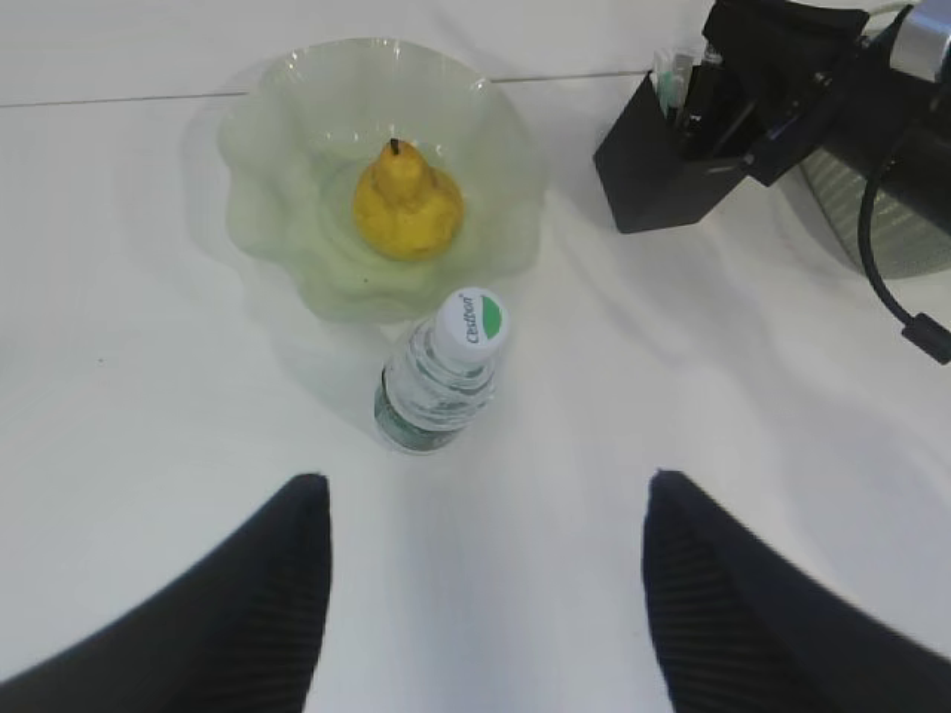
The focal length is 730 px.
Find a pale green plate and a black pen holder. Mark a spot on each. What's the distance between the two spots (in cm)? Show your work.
Pale green plate: at (299, 140), depth ≈ 51.6 cm
Black pen holder: at (656, 189), depth ≈ 51.9 cm
Gap across the image ≈ 25.4 cm
Depth gap = 51.9 − 51.6 = 0.3 cm
Distance = √(gap across the image² + depth gap²) = √(25.4² + 0.3²) = 25.4 cm
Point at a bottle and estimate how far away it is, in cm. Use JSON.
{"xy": [437, 382], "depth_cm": 35.6}
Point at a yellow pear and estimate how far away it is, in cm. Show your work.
Pixel: (407, 204)
Opposite edges: (364, 171), (449, 244)
Size in pixels = √((449 − 364)² + (244 − 171)²) = 112 px
Real size ≈ 7.3 cm
Depth = focal length × real size / size in pixels = 730 × 7.3 / 112 = 47.6 cm
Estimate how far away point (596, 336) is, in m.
0.540
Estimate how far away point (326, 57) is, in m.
0.503
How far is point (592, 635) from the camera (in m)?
0.464
